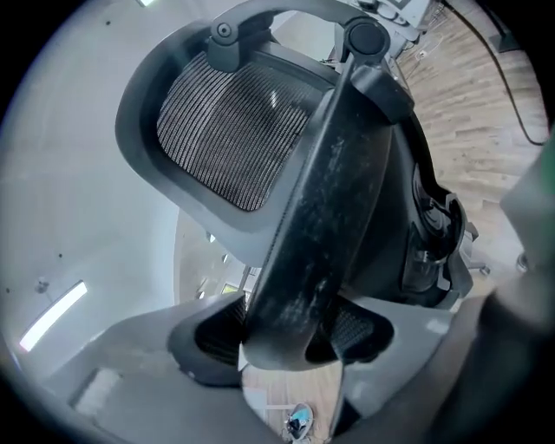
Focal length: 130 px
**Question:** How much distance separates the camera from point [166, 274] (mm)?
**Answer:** The camera is 1705mm from point [166, 274].

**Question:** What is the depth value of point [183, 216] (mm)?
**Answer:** Estimated at 1650mm.

